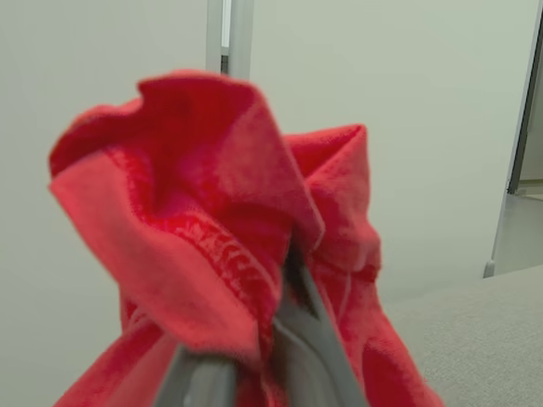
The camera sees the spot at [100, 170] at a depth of 7.7 centimetres.
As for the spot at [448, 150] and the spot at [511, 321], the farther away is the spot at [448, 150].
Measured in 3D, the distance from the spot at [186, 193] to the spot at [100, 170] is 1.7 centimetres.
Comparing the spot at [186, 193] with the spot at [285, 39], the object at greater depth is the spot at [285, 39].
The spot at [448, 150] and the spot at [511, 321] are 63.3 centimetres apart.
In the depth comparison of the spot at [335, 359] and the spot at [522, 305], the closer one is the spot at [335, 359].
